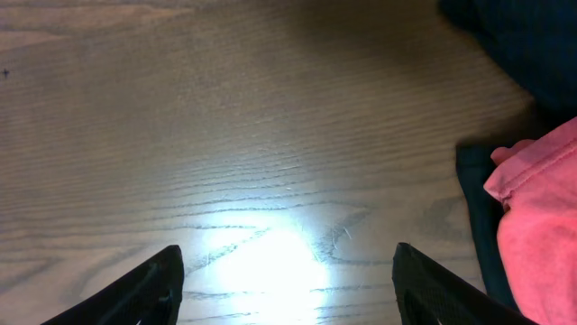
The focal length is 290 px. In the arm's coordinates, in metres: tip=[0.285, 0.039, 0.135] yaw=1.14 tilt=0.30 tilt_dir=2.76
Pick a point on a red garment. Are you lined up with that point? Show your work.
Red garment: pixel (536, 225)
Spot straight below the gripper: (289, 180)
Offset right in the picture ≈ 0.185 m
Offset up in the picture ≈ -0.028 m
Picture right, in the arm's axes = (cos(yaw), sin(yaw)) = (cos(1.14), sin(1.14)) = (0.418, 0.909)
Picture up, in the arm's axes = (-sin(yaw), cos(yaw)) = (-0.909, 0.418)
Move = offset right × picture right + offset up × picture up = 0.185 × (0.418, 0.909) + (-0.028) × (-0.909, 0.418) = (0.103, 0.156) m
New position = tip + move = (0.285, 0.039) + (0.103, 0.156) = (0.388, 0.195) m
Length of the move = √(0.103² + 0.156²) = 0.187 m
Lined up (within 0.02 m)? 0.187 ≥ 0.02, so no
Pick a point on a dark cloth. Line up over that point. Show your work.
Dark cloth: pixel (514, 45)
Spot straight below the gripper: (289, 180)
Offset right in the picture ≈ 0.161 m
Offset up in the picture ≈ 0.103 m
Picture right, in the arm's axes = (cos(yaw), sin(yaw)) = (cos(1.14), sin(1.14)) = (0.418, 0.909)
Picture up, in the arm's axes = (-sin(yaw), cos(yaw)) = (-0.909, 0.418)
Move = offset right × picture right + offset up × picture up = 0.161 × (0.418, 0.909) + 0.103 × (-0.909, 0.418) = (-0.026, 0.189) m
New position = tip + move = (0.285, 0.039) + (-0.026, 0.189) = (0.259, 0.228) m
Length of the move = √((-0.026)² + 0.189²) = 0.191 m
Lined up already (within 0.02 m)? 0.191 ≥ 0.02, so no
